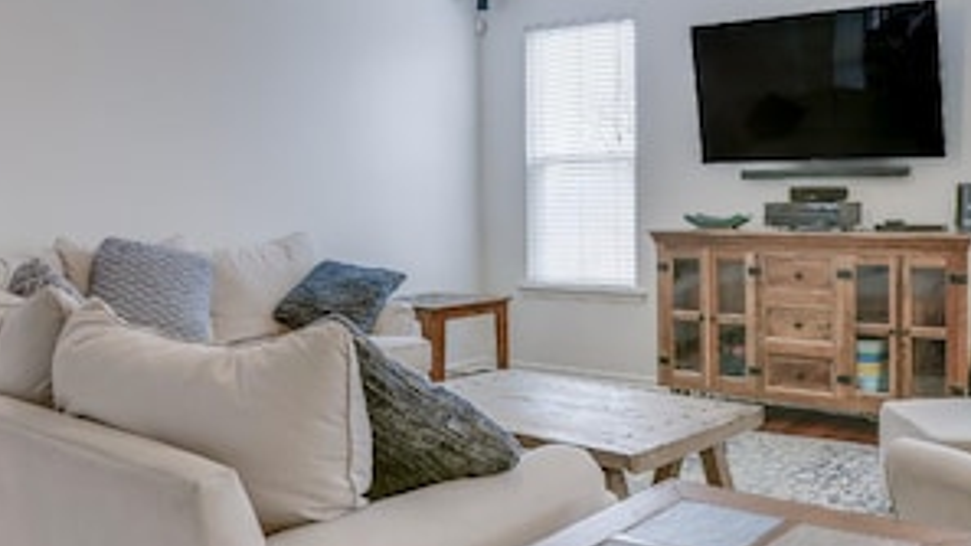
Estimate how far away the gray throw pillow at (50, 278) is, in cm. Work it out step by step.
Endpoints: (7, 285), (85, 298)
Real size ≈ 30.4 cm
Size in the image = sqrt((85 - 7)^2 + (298 - 285)^2) = 79 px
Focal length ≈ 960 px
Depth = focal length * real size / size in the image = 960 * 30.4 / 79 = 369.4 cm
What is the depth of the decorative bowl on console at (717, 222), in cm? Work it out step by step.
Endpoints: (685, 220), (750, 222)
Real size ≈ 34.2 cm
Size in the image = sqrt((750 - 685)^2 + (222 - 220)^2) = 65 px
Depth = focal length * real size / size in the image = 960 * 34.2 / 65 = 505.1 cm
